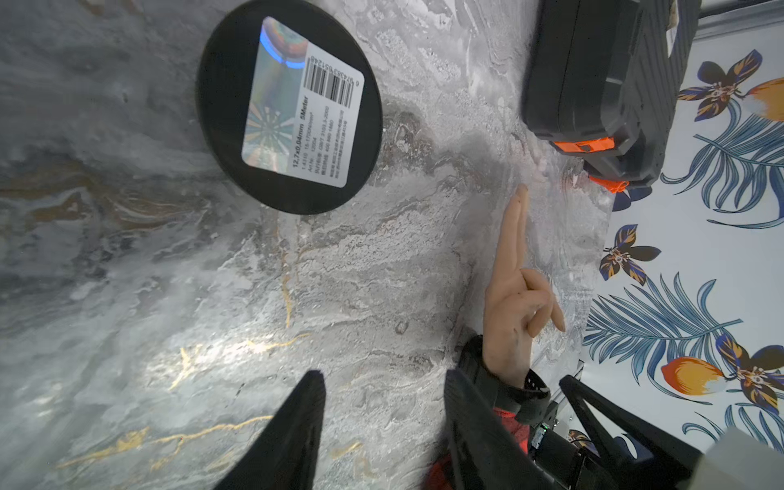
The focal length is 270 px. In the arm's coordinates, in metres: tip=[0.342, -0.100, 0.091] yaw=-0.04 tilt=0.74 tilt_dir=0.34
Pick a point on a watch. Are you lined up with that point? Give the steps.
Watch: pixel (526, 400)
Spot straight below the gripper: (293, 302)
Error right in the picture ≈ 0.181 m
Error up in the picture ≈ -0.124 m
Picture right, in the arm's axes = (cos(yaw), sin(yaw)) = (cos(-0.04), sin(-0.04)) = (0.999, -0.040)
Picture up, in the arm's axes = (-sin(yaw), cos(yaw)) = (0.040, 0.999)
Move = error right × picture right + error up × picture up = 0.181 × (0.999, -0.040) + (-0.124) × (0.040, 0.999) = (0.176, -0.131) m
Target = tip + move = (0.342, -0.100) + (0.176, -0.131) = (0.518, -0.231) m
Length of the move = √(0.176² + (-0.131)²) = 0.219 m
Lined up (within 0.02 m)? 0.219 ≥ 0.02, so no
